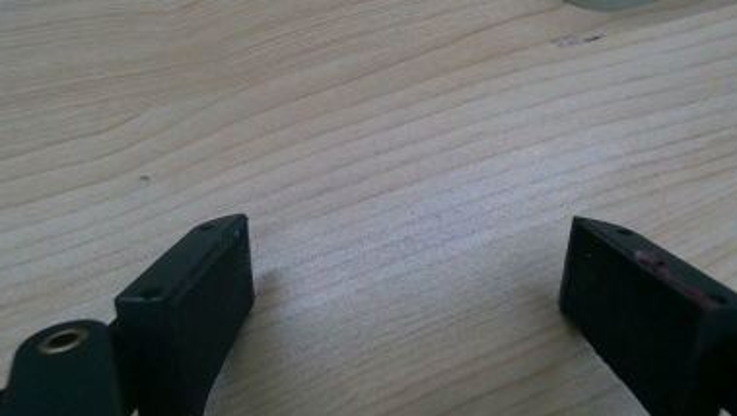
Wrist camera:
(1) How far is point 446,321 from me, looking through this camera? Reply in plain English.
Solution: About 10.1 cm.
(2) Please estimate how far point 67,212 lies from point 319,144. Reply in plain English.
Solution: Approximately 7.2 cm.
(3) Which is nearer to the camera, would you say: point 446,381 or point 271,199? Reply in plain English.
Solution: Closer: point 446,381
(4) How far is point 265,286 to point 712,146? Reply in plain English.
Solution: About 13.7 cm.
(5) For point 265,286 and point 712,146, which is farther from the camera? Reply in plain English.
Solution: I think point 712,146.
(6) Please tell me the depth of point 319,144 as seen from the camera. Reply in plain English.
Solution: Estimated at 12.7 cm.
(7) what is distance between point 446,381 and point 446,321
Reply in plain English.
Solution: It's about 1.4 cm.
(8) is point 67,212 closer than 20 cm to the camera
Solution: yes
